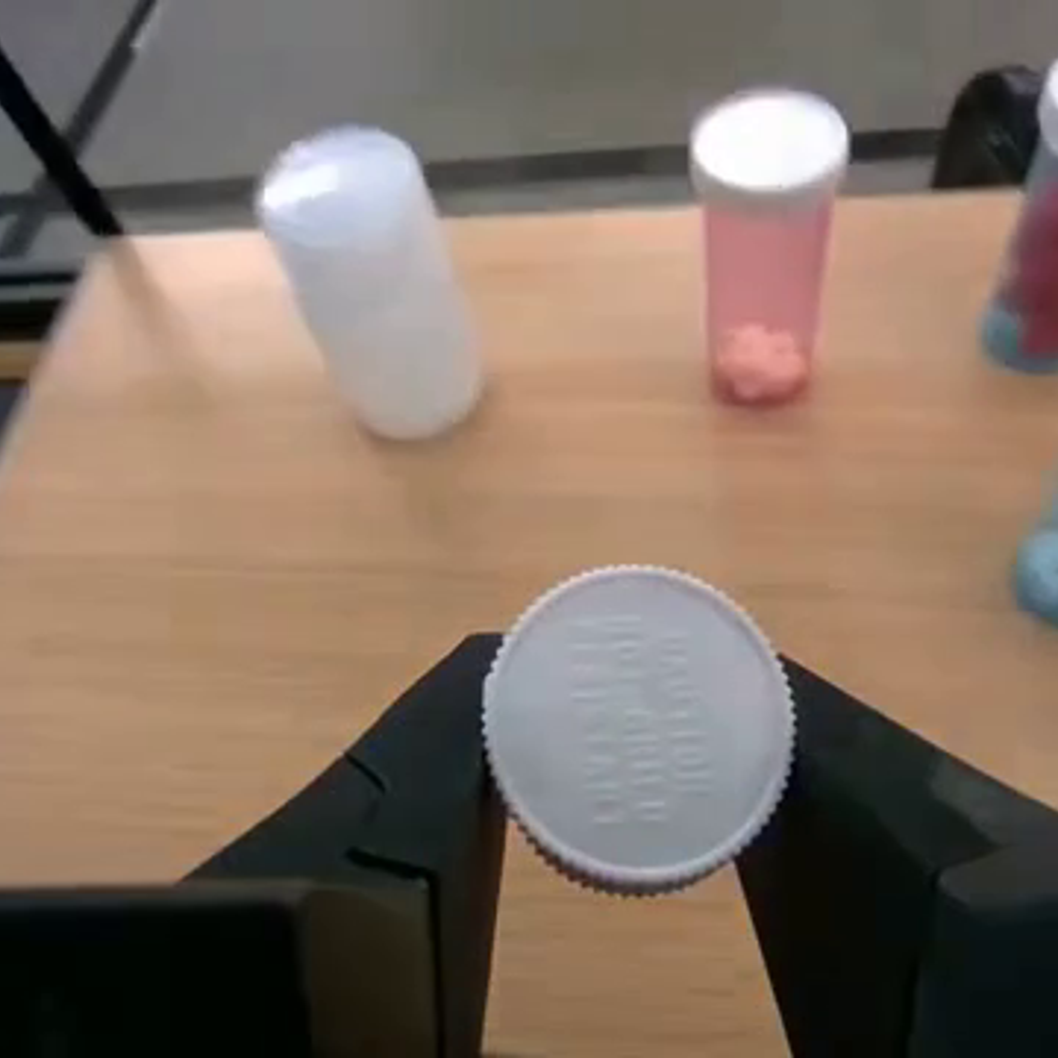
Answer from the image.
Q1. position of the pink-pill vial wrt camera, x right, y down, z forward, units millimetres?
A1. (40, -50, 170)

